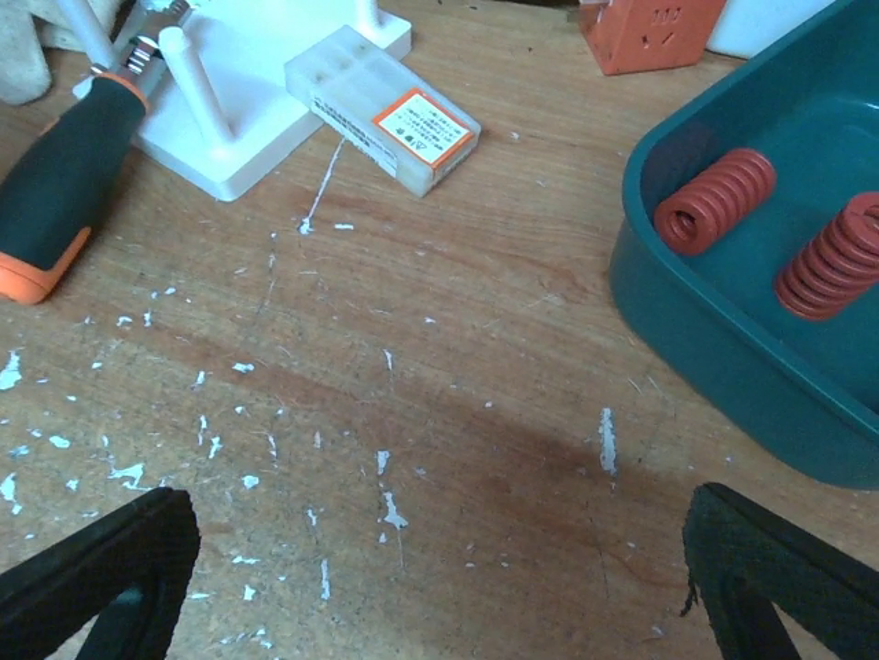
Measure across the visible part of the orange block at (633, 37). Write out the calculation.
Real size ≈ 7.0 cm
Endpoints: (585, 37), (708, 37)
Size in the image = 708 − 585 = 123 px
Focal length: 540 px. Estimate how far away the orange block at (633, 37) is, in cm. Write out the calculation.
Distance from the camera = focal length × real size / size in the image = 540 × 7.0 / 123 = 30.7 cm
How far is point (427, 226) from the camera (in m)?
0.266
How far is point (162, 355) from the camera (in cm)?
23.1
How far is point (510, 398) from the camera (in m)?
0.223
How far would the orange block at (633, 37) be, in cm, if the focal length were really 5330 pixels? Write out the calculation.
Distance from the camera = focal length × real size / size in the image = 5330 × 7.0 / 123 = 303.3 cm
